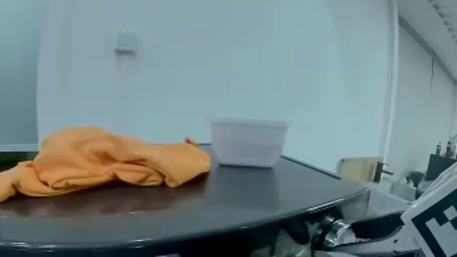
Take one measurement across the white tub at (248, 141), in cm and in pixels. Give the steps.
Real span ≈ 14.3 cm
Opposite edges: (211, 141), (283, 145)
Span in pixels = √((283 - 211)² + (145 - 141)²) = 72 px
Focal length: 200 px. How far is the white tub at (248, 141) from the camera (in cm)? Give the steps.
Depth = focal length · real span / span in pixels = 200 · 14.3 / 72 = 39.7 cm
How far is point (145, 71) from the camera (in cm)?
75.1
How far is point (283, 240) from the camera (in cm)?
21.1
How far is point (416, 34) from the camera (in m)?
2.007
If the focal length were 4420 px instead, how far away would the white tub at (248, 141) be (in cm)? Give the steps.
Depth = focal length · real span / span in pixels = 4420 · 14.3 / 72 = 877.9 cm
